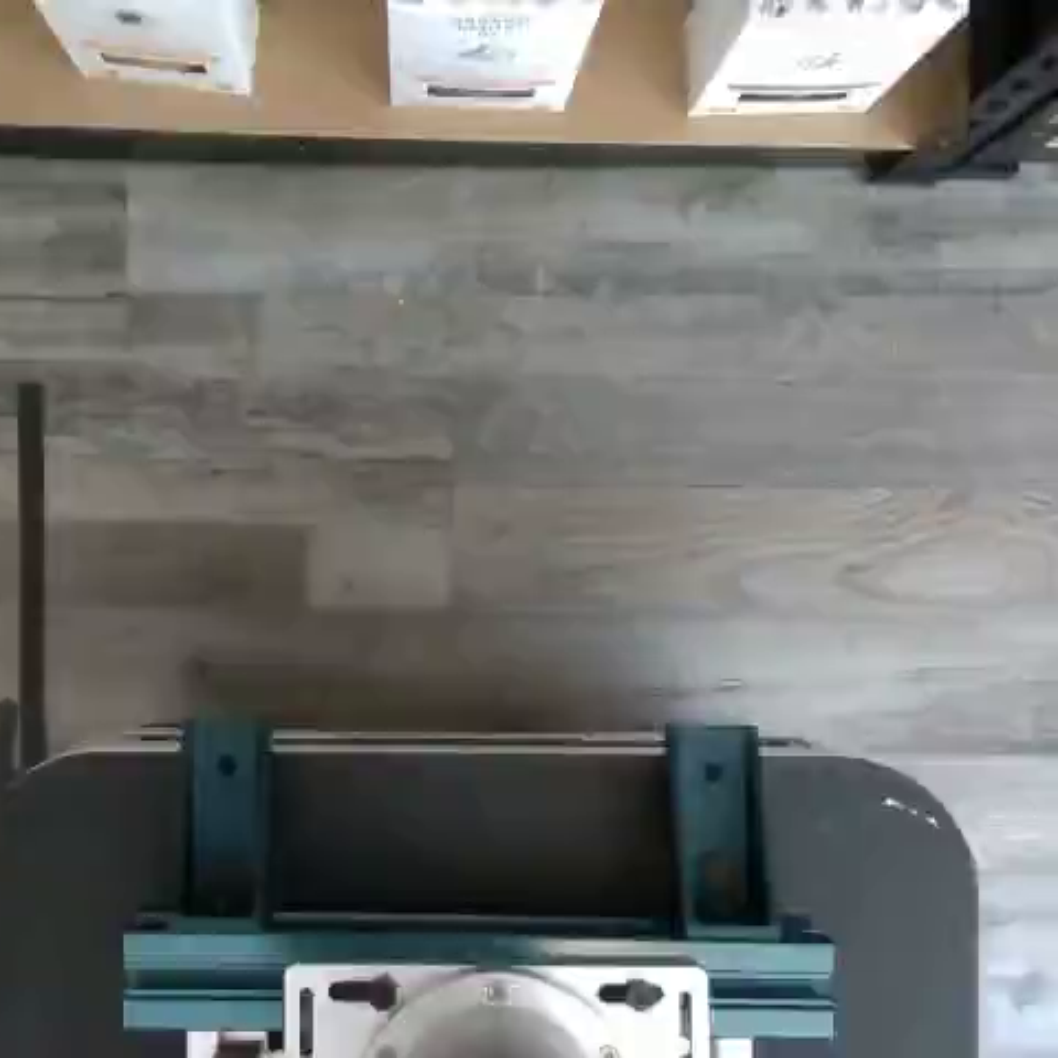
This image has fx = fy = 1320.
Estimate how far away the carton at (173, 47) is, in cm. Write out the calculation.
True span ≈ 12.9 cm
Opposite edges: (65, 47), (254, 47)
Span in the image = 254 − 65 = 189 px
Depth = focal length × true span ÷ span in the image = 1320 × 12.9 ÷ 189 = 90.1 cm
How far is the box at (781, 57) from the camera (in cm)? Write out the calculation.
True span ≈ 14.4 cm
Opposite edges: (688, 57), (920, 57)
Span in the image = 920 − 688 = 232 px
Depth = focal length × true span ÷ span in the image = 1320 × 14.4 ÷ 232 = 81.9 cm
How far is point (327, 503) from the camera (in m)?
0.993
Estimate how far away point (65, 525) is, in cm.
99.1
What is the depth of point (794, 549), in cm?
99.6
